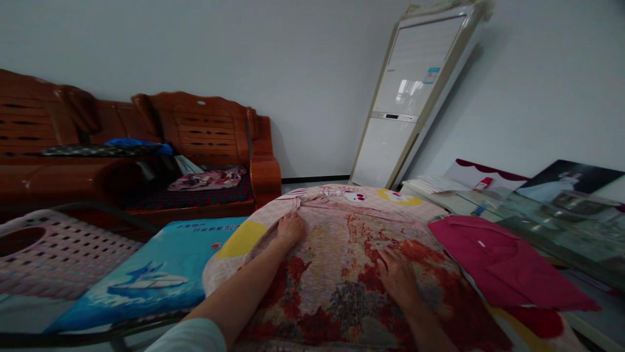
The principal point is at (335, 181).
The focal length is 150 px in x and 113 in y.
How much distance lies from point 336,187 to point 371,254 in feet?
1.479

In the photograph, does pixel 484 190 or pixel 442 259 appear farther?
pixel 484 190

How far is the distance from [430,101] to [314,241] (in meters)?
1.347

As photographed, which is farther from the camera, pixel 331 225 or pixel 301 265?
pixel 331 225

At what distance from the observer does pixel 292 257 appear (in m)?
0.391

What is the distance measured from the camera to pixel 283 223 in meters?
0.457

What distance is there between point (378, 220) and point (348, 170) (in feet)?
4.014

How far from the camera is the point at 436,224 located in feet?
1.698

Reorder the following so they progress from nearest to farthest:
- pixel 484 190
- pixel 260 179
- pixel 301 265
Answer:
pixel 301 265
pixel 260 179
pixel 484 190

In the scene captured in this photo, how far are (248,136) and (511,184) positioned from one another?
187.8 centimetres

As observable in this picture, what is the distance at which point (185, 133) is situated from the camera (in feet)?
3.335

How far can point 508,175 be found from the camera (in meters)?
1.041

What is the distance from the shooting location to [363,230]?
518 mm

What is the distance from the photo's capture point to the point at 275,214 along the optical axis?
54.8cm

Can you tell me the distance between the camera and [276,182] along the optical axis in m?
0.857

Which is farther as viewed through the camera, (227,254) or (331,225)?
(331,225)

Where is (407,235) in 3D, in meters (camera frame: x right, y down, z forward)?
(0.243, 0.245, 0.521)

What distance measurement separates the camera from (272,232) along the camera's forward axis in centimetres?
46.1

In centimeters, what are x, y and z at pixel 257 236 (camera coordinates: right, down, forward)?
(-22.4, 21.0, 43.9)

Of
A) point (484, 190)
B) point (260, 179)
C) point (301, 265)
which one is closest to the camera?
point (301, 265)

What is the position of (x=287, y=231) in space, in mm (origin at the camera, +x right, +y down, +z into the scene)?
(-133, 184, 421)

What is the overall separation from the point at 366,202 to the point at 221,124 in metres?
1.202

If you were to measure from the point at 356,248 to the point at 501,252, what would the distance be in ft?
1.155
